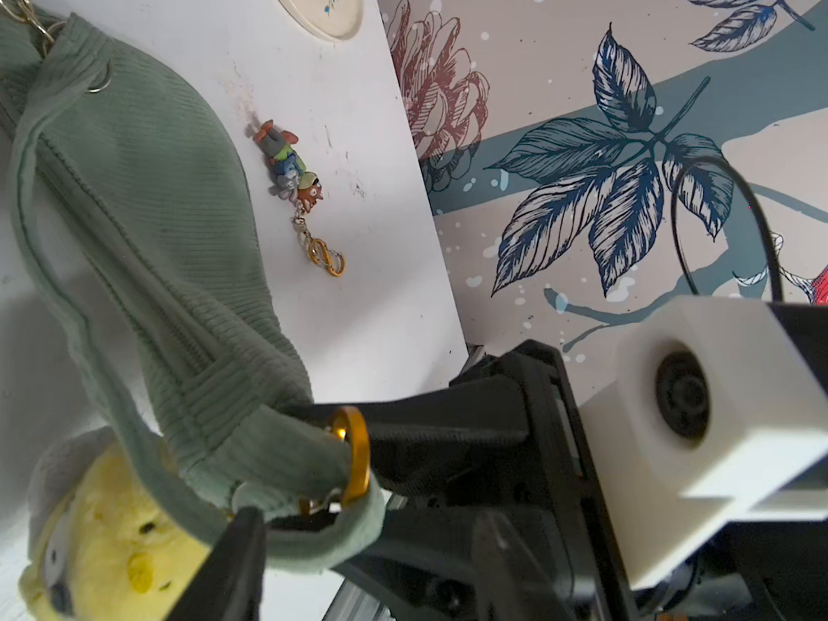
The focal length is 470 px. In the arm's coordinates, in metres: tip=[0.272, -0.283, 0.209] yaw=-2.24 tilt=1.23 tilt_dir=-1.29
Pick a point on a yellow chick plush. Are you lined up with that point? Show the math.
Yellow chick plush: at (111, 571)
Spot straight below the gripper: (74, 512)
Offset right in the image ~ 0.009 m
Offset up in the image ~ -0.016 m
Image right, in the arm's axes = (cos(yaw), sin(yaw)) = (cos(-2.24), sin(-2.24)) = (-0.620, -0.784)
Image up, in the arm's axes = (-sin(yaw), cos(yaw)) = (0.784, -0.620)
Move = offset right * image right + offset up * image up = 0.009 * (-0.620, -0.784) + (-0.016) * (0.784, -0.620) = (-0.018, 0.003) m
New position = tip + move = (0.272, -0.283) + (-0.018, 0.003) = (0.254, -0.280) m
Distance to move = sqrt((-0.018)**2 + 0.003**2) = 0.018 m
Lined up (within 0.02 m)? 0.018 < 0.02, so yes
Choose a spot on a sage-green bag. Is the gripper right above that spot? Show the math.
Sage-green bag: at (129, 155)
Spot straight below the gripper: (74, 512)
Offset right in the image ~ 0.018 m
Offset up in the image ~ 0.156 m
Image right, in the arm's axes = (cos(yaw), sin(yaw)) = (cos(-2.24), sin(-2.24)) = (-0.620, -0.784)
Image up, in the arm's axes = (-sin(yaw), cos(yaw)) = (0.784, -0.620)
Move = offset right * image right + offset up * image up = 0.018 * (-0.620, -0.784) + 0.156 * (0.784, -0.620) = (0.111, -0.111) m
New position = tip + move = (0.272, -0.283) + (0.111, -0.111) = (0.383, -0.394) m
Distance to move = sqrt(0.111**2 + (-0.111)**2) = 0.157 m
Lined up (within 0.02 m)? 0.157 >= 0.02, so no
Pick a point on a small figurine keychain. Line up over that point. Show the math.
Small figurine keychain: at (296, 181)
Spot straight below the gripper: (74, 512)
Offset right in the image ~ 0.167 m
Offset up in the image ~ 0.228 m
Image right, in the arm's axes = (cos(yaw), sin(yaw)) = (cos(-2.24), sin(-2.24)) = (-0.620, -0.784)
Image up, in the arm's axes = (-sin(yaw), cos(yaw)) = (0.784, -0.620)
Move = offset right * image right + offset up * image up = 0.167 * (-0.620, -0.784) + 0.228 * (0.784, -0.620) = (0.075, -0.272) m
New position = tip + move = (0.272, -0.283) + (0.075, -0.272) = (0.347, -0.555) m
Distance to move = sqrt(0.075**2 + (-0.272)**2) = 0.282 m
Lined up already (within 0.02 m)? 0.282 >= 0.02, so no
